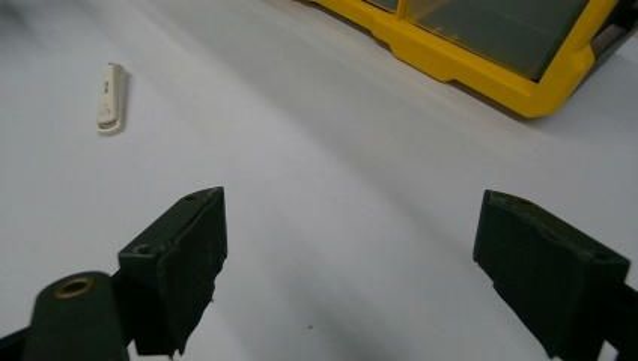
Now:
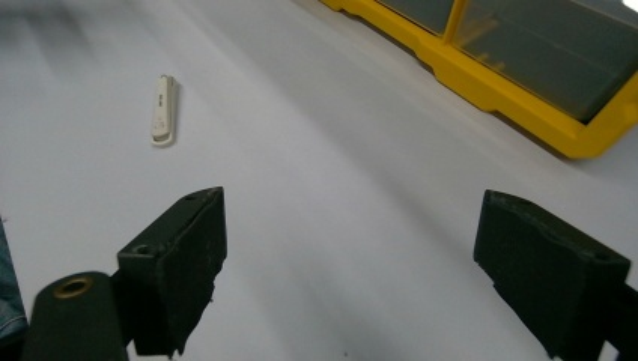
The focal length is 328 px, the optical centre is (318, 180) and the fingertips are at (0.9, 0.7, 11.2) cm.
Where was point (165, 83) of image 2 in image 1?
[112, 70]
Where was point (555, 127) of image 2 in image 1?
[511, 87]
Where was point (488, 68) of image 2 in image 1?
[444, 39]
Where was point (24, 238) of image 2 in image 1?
out of view
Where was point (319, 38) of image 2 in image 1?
[275, 24]
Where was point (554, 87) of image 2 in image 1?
[506, 51]
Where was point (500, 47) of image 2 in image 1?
[453, 20]
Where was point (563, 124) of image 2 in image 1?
[518, 84]
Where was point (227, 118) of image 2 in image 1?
[180, 103]
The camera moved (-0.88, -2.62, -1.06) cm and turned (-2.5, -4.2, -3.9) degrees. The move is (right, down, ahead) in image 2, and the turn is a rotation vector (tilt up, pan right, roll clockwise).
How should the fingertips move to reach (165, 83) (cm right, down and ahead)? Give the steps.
Same point in image 1: (112, 70)
Lens distortion: small
With the camera's turn undone = (112, 70) rotated by (2.5, 4.2, 3.9) degrees = (149, 46)
Disparity in y = 46 - 83 = -37 px
Pixels from centre = 46 - 180 = -134 px
Depth = (focal length · move down - pixels from centre · move ahead) / disparity = (328 · (-2.62) - (-134) · (-1.06)) / (-37) = (-859.36 - 142.04) / (-37) = -1001.4 / (-37) = 27.1 cm
Right of the camera ≈ -12.7 cm
Down from the camera ≈ -8.1 cm
Offset = (right, down, depth) - fingertips = (-12.7, -8.1, 27.1) - (0.9, 0.7, 11.2) = (-13.6, -8.8, 15.9) cm
Between the fingers? no
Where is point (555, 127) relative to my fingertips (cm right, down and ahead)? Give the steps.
Same point in image 1: (511, 87)
Lens distortion: small
With the camera's turn undone = (511, 87) rotated by (2.5, 4.2, 3.9) degrees = (555, 81)
Disparity in y = 81 - 127 = -46 px
Pixels from centre = 81 - 180 = -99 px
Depth = (focal length · move down - pixels from centre · move ahead) / disparity = (328 · (-2.62) - (-99) · (-1.06)) / (-46) = (-859.36 - 104.94) / (-46) = -964.3 / (-46) = 21.0 cm
Right of the camera ≈ 15.4 cm
Down from the camera ≈ -3.4 cm
Offset = (right, down, depth) - fingertips = (15.4, -3.4, 21.0) - (0.9, 0.7, 11.2) = (14.5, -4.1, 9.8) cm
Between the fingers? no
